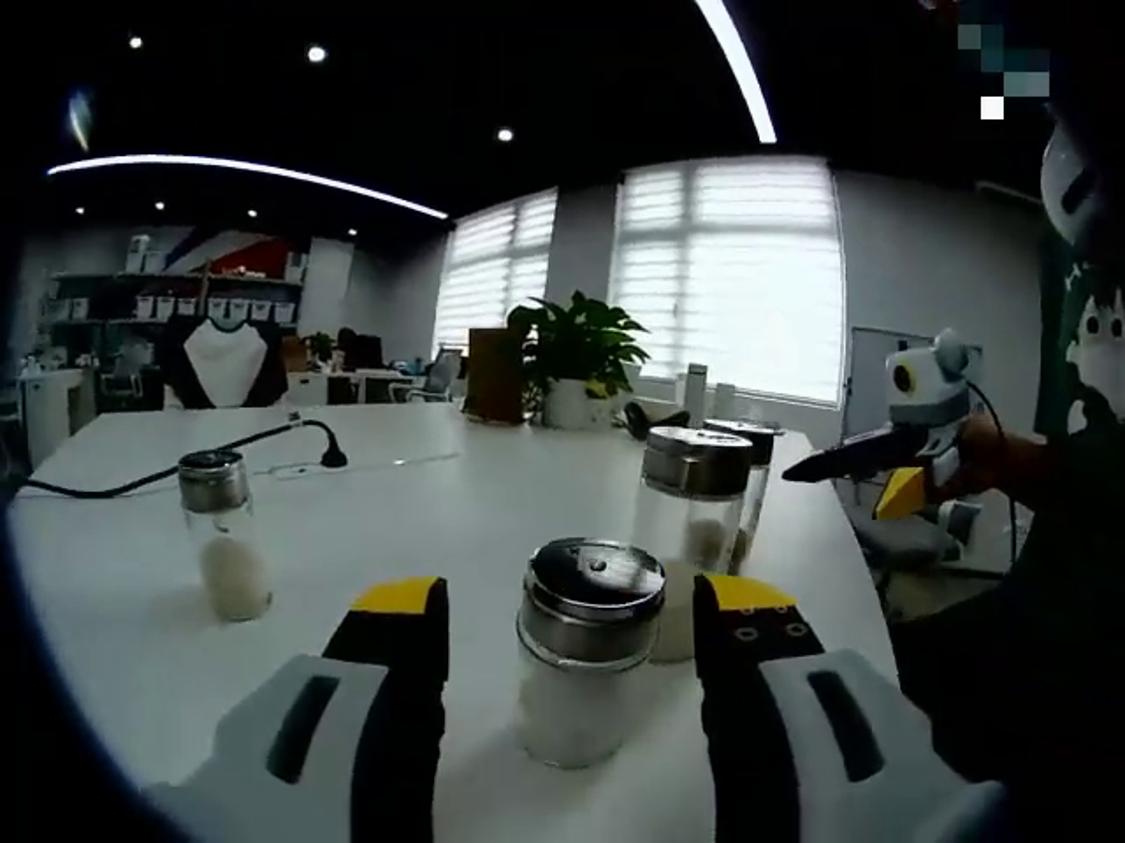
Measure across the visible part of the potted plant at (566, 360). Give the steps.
True size ≈ 30.9 cm
Edge pixels: (525, 371), (637, 344)
Apparent size = sqrt((637 - 525)^2 + (371 - 344)^2) = 115 px
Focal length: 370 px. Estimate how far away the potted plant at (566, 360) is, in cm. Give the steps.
Depth = focal length * true size / apparent size = 370 * 30.9 / 115 = 99.4 cm
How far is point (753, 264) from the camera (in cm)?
210.1
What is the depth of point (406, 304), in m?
4.490
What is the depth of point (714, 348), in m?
2.305
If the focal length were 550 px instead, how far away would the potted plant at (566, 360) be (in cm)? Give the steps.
Depth = focal length * true size / apparent size = 550 * 30.9 / 115 = 147.8 cm
